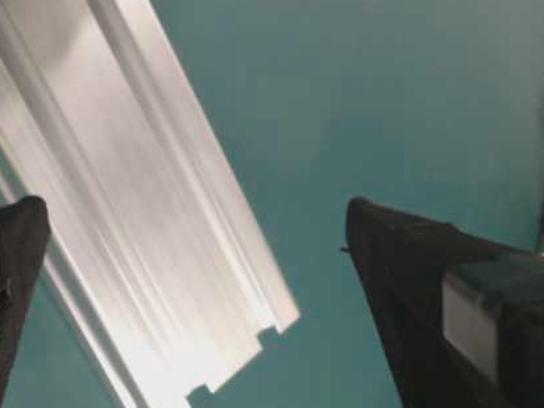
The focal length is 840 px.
the surface at (x=21, y=254) depth from viewpoint ... 149 mm
measured depth of the surface at (x=50, y=136) ... 219 mm
measured depth of the surface at (x=540, y=344) ... 89 mm
